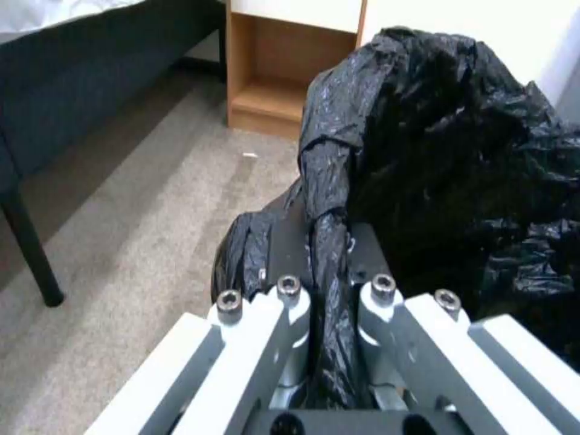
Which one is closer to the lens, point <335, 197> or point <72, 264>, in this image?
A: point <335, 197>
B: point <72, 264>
A
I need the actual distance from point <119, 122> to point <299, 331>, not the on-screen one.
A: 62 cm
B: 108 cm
B
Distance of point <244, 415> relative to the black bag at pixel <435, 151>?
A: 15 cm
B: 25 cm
A
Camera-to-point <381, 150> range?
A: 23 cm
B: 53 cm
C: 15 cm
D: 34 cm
C
